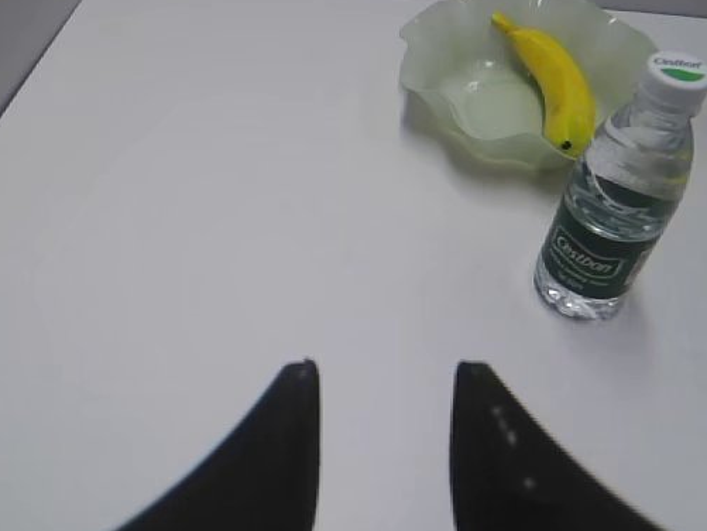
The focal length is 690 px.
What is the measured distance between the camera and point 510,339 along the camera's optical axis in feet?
1.396

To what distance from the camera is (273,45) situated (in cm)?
60.9

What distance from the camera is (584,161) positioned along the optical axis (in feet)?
1.199

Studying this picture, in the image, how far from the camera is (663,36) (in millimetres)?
654

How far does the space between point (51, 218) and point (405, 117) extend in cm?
27.2

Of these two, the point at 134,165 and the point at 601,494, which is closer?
the point at 601,494

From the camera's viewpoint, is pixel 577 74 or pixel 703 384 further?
pixel 577 74

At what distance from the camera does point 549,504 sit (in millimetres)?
77

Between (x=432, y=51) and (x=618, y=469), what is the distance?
347 millimetres

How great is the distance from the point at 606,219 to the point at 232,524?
1.105 feet

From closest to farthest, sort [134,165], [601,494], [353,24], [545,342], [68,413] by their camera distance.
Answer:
[601,494], [68,413], [545,342], [134,165], [353,24]

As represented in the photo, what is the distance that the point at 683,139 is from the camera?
1.111ft

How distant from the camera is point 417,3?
667 millimetres

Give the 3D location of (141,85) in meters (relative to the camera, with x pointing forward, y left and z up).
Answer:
(0.563, 0.172, 0.146)

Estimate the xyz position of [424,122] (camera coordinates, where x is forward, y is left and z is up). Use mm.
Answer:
(553, -57, 116)

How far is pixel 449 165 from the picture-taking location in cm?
52.1

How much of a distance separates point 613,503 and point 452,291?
1.214 ft
